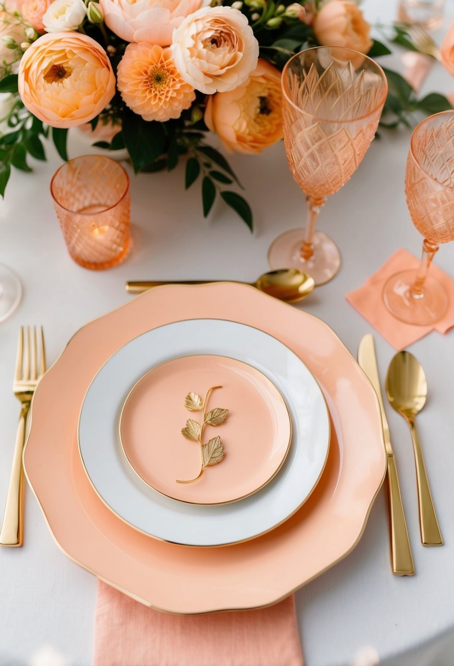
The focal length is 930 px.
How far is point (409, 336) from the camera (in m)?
0.933
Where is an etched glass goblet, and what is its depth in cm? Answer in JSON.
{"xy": [324, 142], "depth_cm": 86.2}
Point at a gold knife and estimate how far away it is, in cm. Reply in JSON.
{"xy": [392, 477], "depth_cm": 82.4}
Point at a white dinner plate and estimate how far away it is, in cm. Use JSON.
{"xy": [191, 515], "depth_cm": 76.7}
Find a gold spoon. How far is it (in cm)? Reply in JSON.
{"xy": [408, 407], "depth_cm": 87.4}
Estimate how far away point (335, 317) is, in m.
0.950
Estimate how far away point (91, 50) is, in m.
0.863
